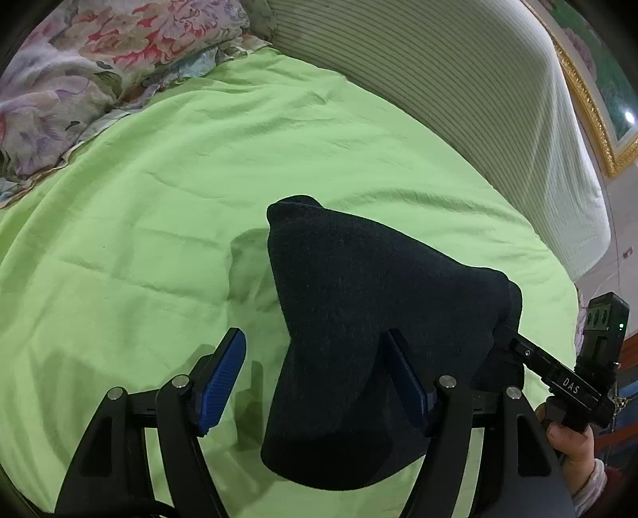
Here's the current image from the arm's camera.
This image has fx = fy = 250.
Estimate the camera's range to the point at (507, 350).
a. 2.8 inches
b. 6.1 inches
b. 6.1 inches
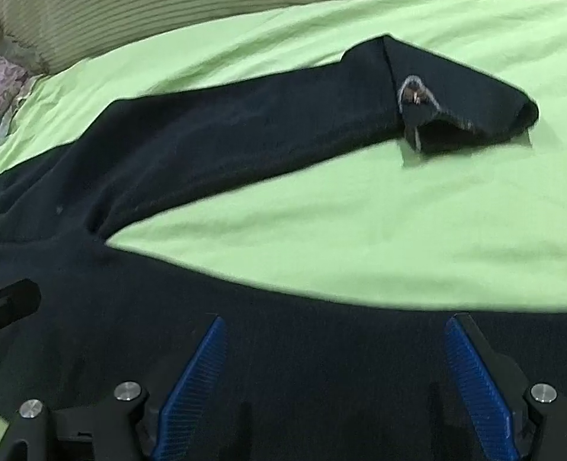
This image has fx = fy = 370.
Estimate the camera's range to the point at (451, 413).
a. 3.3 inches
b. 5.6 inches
b. 5.6 inches
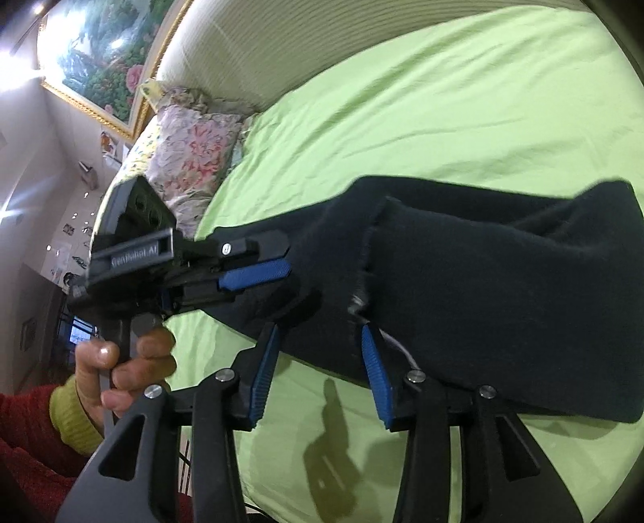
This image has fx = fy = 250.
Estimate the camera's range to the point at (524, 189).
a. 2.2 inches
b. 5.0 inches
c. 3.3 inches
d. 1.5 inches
b. 5.0 inches
